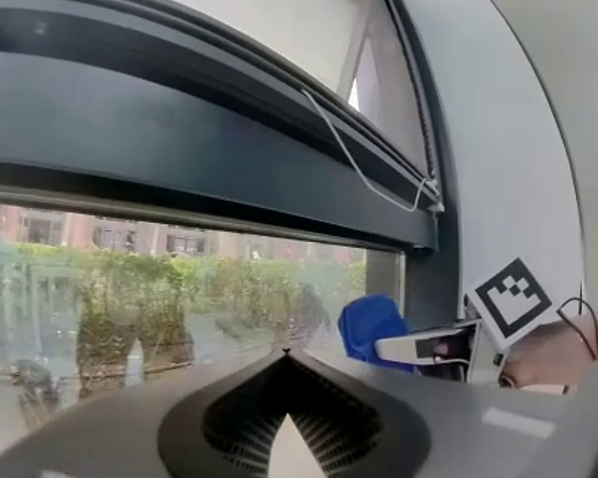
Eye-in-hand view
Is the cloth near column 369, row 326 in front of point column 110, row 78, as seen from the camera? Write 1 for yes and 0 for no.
0
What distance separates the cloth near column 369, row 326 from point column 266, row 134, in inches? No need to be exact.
That's roughly 9 in.
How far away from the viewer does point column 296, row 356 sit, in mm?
Close to 96 mm.
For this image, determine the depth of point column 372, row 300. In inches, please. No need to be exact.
Point column 372, row 300 sits about 11 in away.
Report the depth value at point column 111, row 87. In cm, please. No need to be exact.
It's roughly 9 cm from the lens.
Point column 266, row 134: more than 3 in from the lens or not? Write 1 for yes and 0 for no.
1
